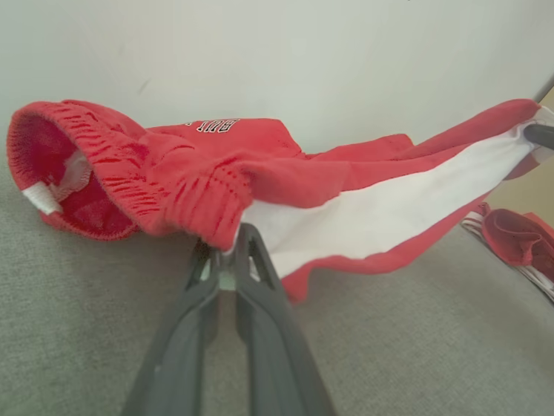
Which is closer: the spot at (78,397), the spot at (107,273)? -> spot at (78,397)
The spot at (30,15) closer than 10 cm to the lens? Return a boolean. -> false
Quick one: the spot at (183,91) nearer the lens than the spot at (41,316)? Return a boolean. -> false
From the camera's point of view, which is nearer: the spot at (8,273) or the spot at (301,62)? -> spot at (8,273)
Straight-line distance, the spot at (301,62) to the spot at (30,15) in cm? -> 35.2
